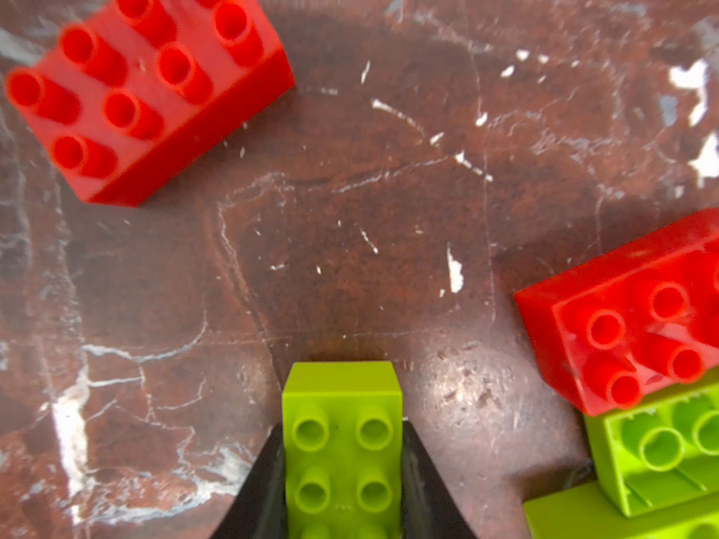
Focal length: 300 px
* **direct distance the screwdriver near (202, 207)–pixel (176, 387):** not in view
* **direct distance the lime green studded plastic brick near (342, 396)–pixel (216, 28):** 88 mm
